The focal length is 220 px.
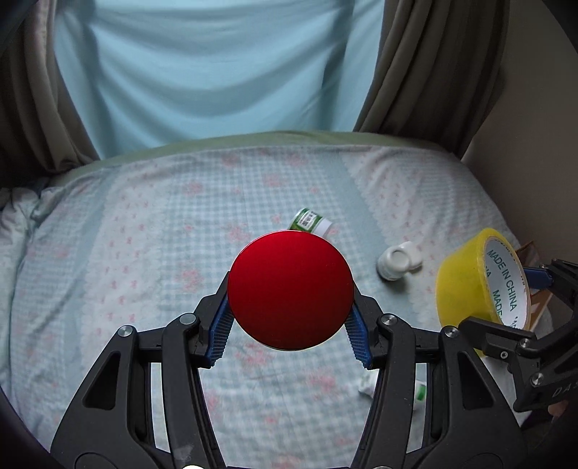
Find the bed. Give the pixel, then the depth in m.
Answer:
(145, 253), 0.344 m

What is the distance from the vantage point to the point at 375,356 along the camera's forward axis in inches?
2.46

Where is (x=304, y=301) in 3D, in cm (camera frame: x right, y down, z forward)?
(0.6, 3.2, 8.4)

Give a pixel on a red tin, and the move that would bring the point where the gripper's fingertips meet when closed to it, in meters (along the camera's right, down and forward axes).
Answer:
(291, 290), offset (0.001, -0.007, -0.045)

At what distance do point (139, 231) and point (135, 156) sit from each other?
28.4cm

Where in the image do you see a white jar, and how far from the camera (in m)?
(396, 262), 0.343 m

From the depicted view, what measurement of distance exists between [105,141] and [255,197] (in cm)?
77.8

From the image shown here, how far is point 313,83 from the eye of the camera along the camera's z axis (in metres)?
0.73

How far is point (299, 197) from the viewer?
1.535 ft

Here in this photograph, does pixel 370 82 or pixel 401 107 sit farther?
pixel 370 82

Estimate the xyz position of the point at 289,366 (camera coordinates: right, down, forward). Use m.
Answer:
(0.000, 0.207, 0.266)

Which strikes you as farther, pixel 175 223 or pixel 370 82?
pixel 370 82

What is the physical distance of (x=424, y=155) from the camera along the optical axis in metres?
0.64

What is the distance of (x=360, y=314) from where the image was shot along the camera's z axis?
0.08m

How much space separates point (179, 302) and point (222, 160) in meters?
0.34

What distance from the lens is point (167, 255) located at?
0.35m

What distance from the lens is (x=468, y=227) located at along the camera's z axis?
1.522 feet

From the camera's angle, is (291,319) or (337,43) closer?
(291,319)

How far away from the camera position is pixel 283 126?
2.799 feet

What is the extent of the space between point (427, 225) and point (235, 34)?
2.643ft
